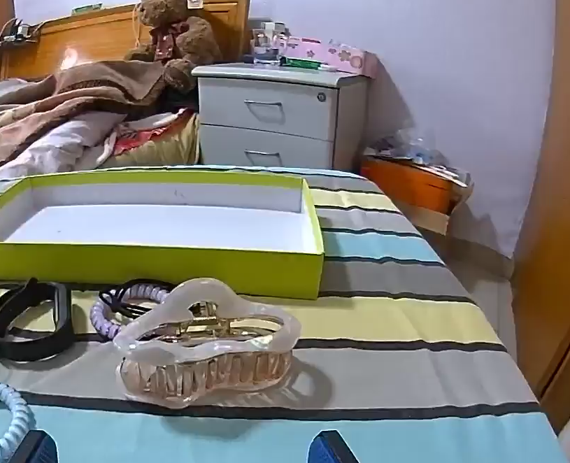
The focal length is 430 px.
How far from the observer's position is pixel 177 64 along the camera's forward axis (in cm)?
117.7

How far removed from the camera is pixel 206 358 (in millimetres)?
177

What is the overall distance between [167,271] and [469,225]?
1402 millimetres

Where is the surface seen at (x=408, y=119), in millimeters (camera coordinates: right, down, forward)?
(436, -396, 1418)

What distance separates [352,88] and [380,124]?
0.999 feet

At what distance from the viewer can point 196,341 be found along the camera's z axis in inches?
7.46

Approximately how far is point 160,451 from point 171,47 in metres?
1.323

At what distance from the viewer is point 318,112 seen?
106.4 centimetres

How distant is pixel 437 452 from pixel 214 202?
29.5cm

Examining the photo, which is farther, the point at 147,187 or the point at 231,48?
the point at 231,48

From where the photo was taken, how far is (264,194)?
15.86 inches

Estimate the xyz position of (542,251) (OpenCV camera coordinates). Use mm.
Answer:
(719, 9, 1043)

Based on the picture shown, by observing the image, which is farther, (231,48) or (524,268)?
(231,48)

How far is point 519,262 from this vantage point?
1.326m

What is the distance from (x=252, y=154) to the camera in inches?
46.22

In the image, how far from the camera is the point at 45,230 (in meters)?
0.336

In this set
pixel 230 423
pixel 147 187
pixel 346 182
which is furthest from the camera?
pixel 346 182

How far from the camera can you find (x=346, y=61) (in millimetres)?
1268

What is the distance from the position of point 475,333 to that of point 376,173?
3.500ft

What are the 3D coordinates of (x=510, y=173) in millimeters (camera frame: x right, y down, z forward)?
(784, -235, 1342)

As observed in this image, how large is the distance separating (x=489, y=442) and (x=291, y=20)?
1.529 m

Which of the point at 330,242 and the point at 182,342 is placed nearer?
the point at 182,342

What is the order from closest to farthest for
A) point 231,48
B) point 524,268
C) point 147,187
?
point 147,187, point 524,268, point 231,48
